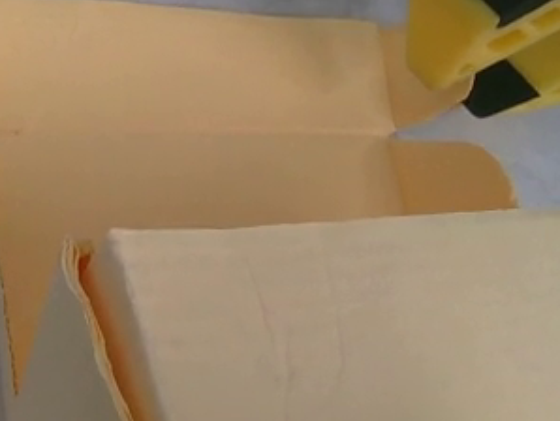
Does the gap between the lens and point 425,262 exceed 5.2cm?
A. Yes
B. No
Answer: A
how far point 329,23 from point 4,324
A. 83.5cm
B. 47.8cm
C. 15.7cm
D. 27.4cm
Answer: C
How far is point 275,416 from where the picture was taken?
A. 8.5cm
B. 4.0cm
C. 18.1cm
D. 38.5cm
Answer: A
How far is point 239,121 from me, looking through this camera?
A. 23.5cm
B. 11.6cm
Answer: A
